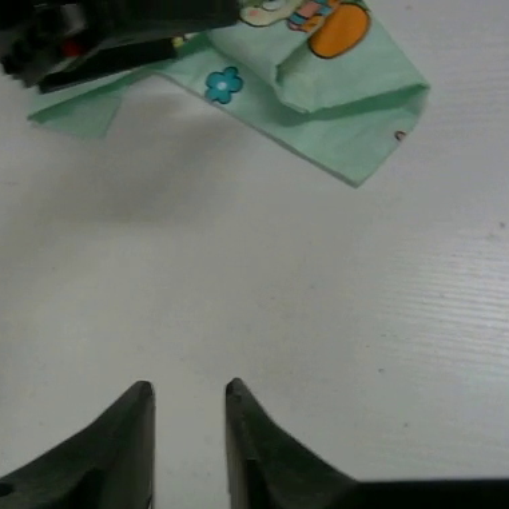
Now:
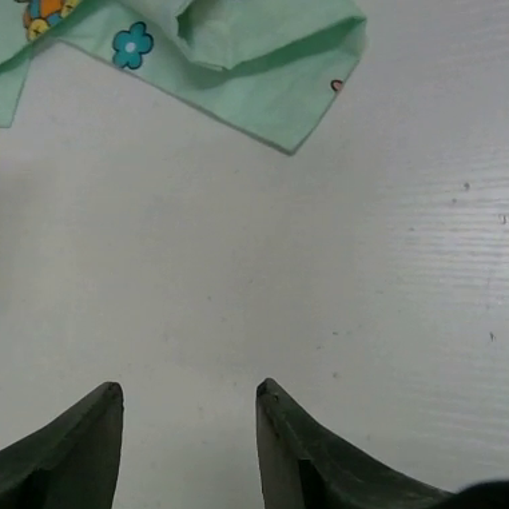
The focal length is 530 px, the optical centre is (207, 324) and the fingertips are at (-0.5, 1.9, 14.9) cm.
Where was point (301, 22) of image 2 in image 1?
[375, 82]
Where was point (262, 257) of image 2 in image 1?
[323, 268]
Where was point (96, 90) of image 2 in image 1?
[186, 117]
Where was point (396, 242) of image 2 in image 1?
[439, 265]
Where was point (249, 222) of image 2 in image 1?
[314, 238]
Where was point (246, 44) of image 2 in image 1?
[327, 94]
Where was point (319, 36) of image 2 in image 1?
[388, 96]
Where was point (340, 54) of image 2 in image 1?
[404, 111]
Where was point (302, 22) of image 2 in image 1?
[376, 82]
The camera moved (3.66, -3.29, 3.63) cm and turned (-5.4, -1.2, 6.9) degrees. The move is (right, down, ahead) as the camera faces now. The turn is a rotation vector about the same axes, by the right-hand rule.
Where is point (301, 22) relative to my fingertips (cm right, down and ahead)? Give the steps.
Same point in image 1: (375, 82)
Lens distortion: small
Corrected for the turn = (375, 82) rotated by (5.4, 1.2, -6.9) degrees = (361, -4)
Parallax in x = 361 − 301 = 60 px
Pixels from centre = 361 − 207 = 154 px
Depth = (focal length × move right − pixels from centre × move ahead) / parallax = (530 × 3.66 − 154 × 3.63) / 60 = (1939.8 − 559.02) / 60 = 1380.78 / 60 = 23.0 cm
Right of the camera ≈ 4.1 cm
Down from the camera ≈ -13.3 cm
Offset = (right, down, depth) − fingertips = (4.1, -13.3, 23.0) − (-0.5, 1.9, 14.9) = (4.6, -15.2, 8.1) cm
Between the fingers? no
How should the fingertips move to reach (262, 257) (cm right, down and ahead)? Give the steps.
Same point in image 1: (323, 268)
Lens distortion: small
Corrected for the turn = (323, 268) rotated by (5.4, 1.2, -6.9) degrees = (326, 202)
Parallax in x = 326 − 262 = 64 px
Pixels from centre = 326 − 207 = 119 px
Depth = (focal length × move right − pixels from centre × move ahead) / parallax = (530 × 3.66 − 119 × 3.63) / 64 = (1939.8 − 431.97) / 64 = 1507.83 / 64 = 23.6 cm
Right of the camera = (x − centre x) × depth / focal length = (262 − 207) × 23.6 / 530 = 2.4 cm
Down from the camera = (y − centre y) × depth / focal length = (257 − 324) × 23.6 / 530 = -3.0 cm
Offset = (right, down, depth) − fingertips = (2.4, -3.0, 23.6) − (-0.5, 1.9, 14.9) = (2.9, -4.9, 8.7) cm
Between the fingers? no
